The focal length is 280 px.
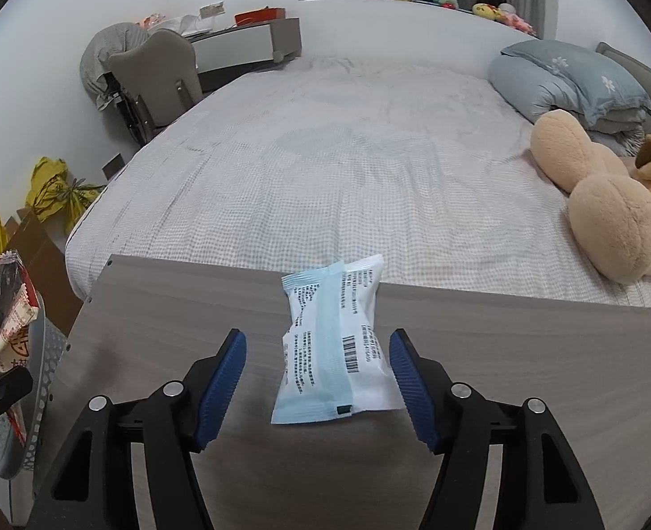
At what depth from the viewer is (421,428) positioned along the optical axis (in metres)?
0.069

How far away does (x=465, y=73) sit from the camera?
1098 millimetres

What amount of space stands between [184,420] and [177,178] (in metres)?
0.556

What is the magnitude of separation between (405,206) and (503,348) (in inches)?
11.00

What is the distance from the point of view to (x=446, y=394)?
73 mm

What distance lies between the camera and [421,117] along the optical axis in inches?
24.81

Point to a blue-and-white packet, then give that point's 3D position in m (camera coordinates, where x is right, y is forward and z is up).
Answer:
[338,347], at (0.007, 0.142, -0.044)

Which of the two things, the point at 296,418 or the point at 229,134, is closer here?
the point at 296,418

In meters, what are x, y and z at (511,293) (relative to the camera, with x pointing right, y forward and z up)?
(0.243, 0.298, -0.036)

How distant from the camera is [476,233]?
0.363 m

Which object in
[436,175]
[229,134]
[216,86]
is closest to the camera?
[436,175]

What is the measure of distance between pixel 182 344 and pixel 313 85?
966 millimetres

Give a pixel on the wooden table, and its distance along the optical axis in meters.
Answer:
(516,347), 0.161 meters

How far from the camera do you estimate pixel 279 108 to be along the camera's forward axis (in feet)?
2.262

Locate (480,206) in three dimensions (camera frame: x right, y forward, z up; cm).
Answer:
(26.1, 40.1, 9.9)

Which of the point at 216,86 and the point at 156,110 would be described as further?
the point at 216,86

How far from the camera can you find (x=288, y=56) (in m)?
1.155

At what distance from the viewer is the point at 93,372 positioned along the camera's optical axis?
6.29 inches

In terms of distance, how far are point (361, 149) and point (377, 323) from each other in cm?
42.2

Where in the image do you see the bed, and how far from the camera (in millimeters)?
(360,145), 520 millimeters
